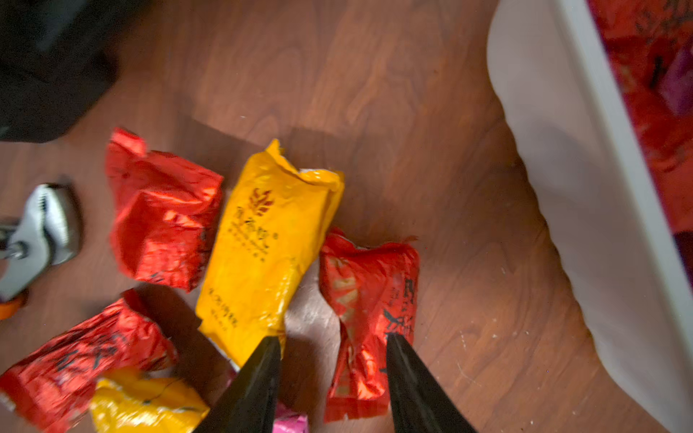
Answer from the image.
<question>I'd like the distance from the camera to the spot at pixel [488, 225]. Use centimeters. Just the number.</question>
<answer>13.7</answer>
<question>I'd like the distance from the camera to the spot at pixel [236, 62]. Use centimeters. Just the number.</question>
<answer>14.0</answer>
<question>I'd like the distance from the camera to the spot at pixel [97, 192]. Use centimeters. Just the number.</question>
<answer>15.8</answer>
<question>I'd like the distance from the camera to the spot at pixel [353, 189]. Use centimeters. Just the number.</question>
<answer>14.1</answer>
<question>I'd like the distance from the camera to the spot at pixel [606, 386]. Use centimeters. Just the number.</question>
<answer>14.1</answer>
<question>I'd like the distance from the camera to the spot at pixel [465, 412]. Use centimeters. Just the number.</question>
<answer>15.1</answer>
